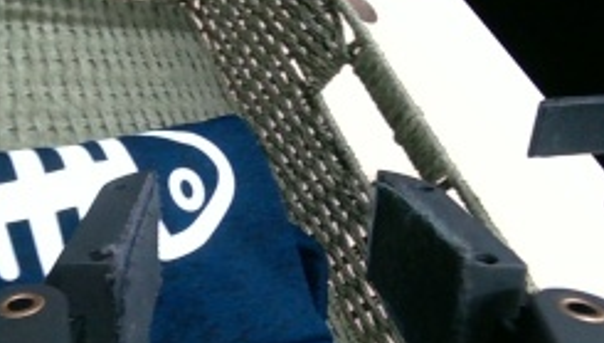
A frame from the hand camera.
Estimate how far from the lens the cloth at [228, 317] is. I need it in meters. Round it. The cloth at [228, 317] sits about 0.22 m away.
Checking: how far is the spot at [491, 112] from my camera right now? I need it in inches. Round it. Looks like 24 in.
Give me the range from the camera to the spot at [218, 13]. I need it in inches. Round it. Somewhere near 15 in.
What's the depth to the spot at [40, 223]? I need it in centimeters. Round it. Estimated at 19 cm.
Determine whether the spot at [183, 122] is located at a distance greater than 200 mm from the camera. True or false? true
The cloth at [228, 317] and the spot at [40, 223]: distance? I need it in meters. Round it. Straight line: 0.08 m.
